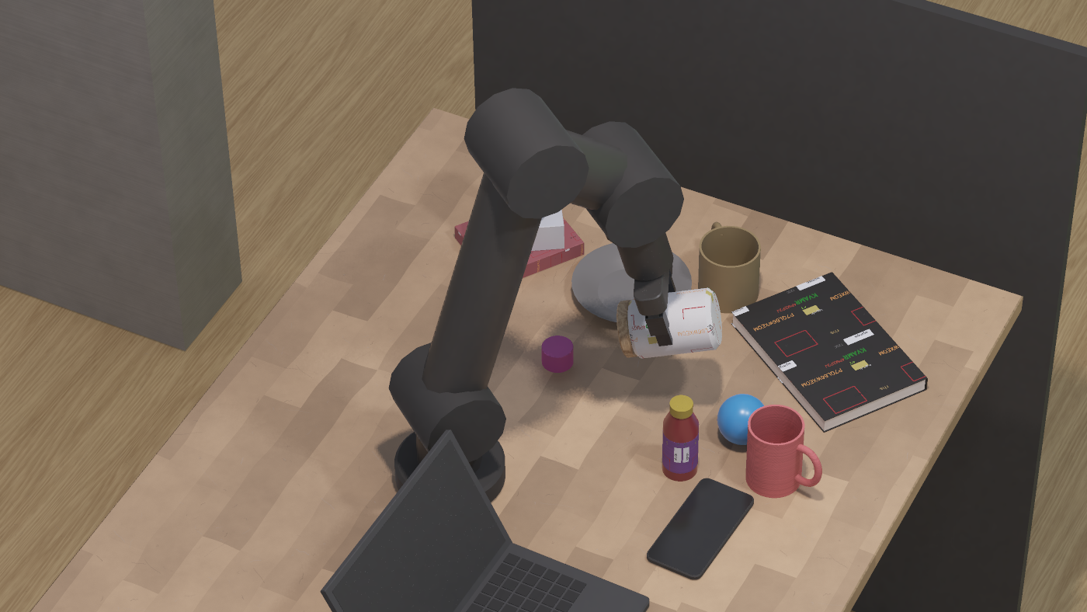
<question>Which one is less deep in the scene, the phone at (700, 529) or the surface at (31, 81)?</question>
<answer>That would be the phone at (700, 529).</answer>
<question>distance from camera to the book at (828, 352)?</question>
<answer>4.43 meters.</answer>
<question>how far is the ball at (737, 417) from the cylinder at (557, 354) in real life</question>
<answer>My estimate is 0.28 meters.</answer>
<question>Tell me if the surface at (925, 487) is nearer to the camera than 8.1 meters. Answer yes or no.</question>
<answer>Yes</answer>
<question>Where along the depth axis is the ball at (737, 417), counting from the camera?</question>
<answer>Roughly 4.29 meters from the viewpoint.</answer>
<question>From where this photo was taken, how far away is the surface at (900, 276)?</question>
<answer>4.56 meters.</answer>
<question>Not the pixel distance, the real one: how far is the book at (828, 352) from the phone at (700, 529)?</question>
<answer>About 0.35 meters apart.</answer>
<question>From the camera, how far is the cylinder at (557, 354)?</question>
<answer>Estimated at 4.42 meters.</answer>
